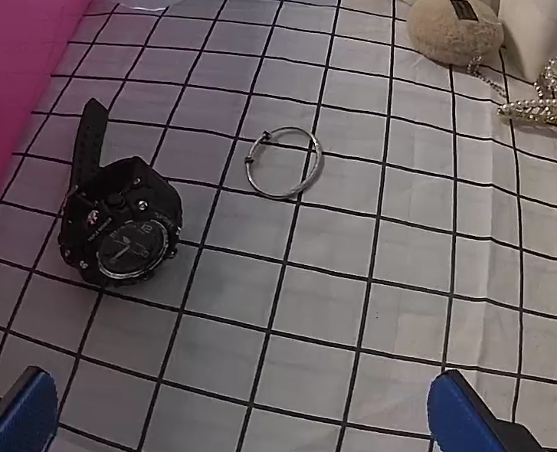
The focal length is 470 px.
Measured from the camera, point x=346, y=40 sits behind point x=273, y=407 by 12 cm.
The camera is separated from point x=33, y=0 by 26 cm.
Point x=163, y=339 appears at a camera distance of 23 cm.
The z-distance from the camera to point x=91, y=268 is 22 cm.
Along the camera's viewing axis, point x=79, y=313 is 23 cm out.
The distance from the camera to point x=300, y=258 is 25 cm.
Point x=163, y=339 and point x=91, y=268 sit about 5 cm from each other.
